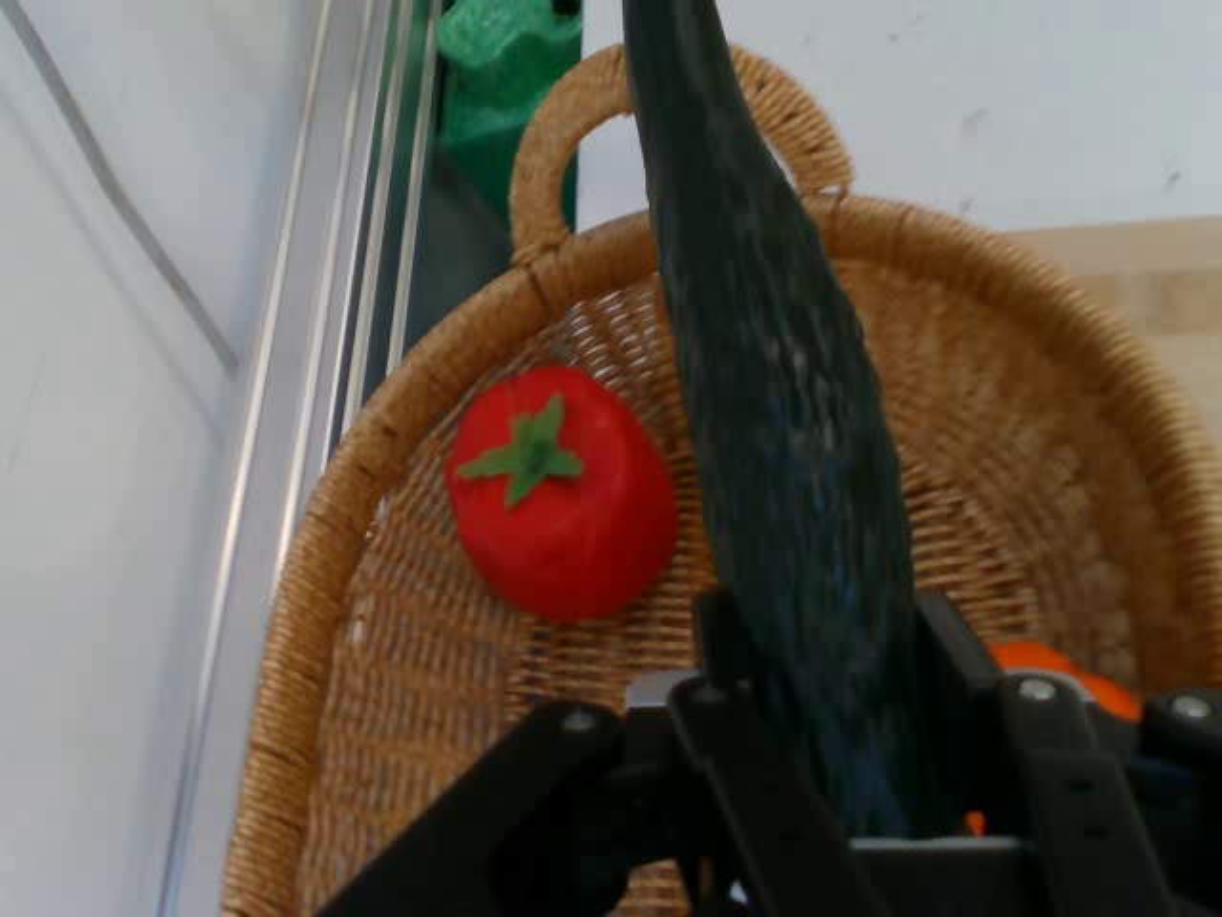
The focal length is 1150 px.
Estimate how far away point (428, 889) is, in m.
0.10
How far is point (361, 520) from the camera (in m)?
0.38
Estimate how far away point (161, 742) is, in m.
0.46
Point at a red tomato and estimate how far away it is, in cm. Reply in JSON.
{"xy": [558, 490], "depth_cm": 34.3}
